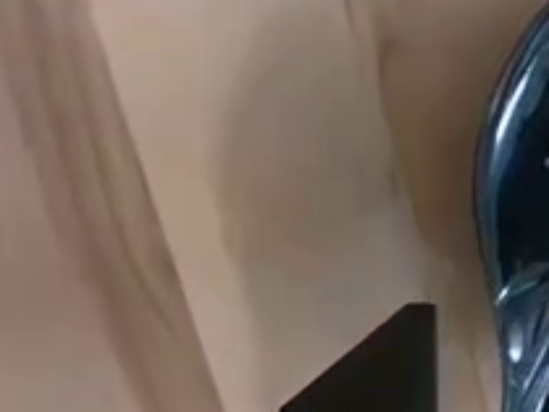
The actual distance between the point at (390,334) and the point at (434,87) is close to 57 mm.
The z-distance from the camera to the point at (390,334) is 93 mm.
Looking through the camera, the point at (487,339) is about 150 mm away.
The point at (190,318) and the point at (487,339) are 51 mm apart.
The point at (363,276) and the point at (195,219) are 29 mm apart.
Measured from the camera, the point at (195,219) is 142 mm away.
Seen from the camera, the point at (190,318) lies at a depth of 146 mm.
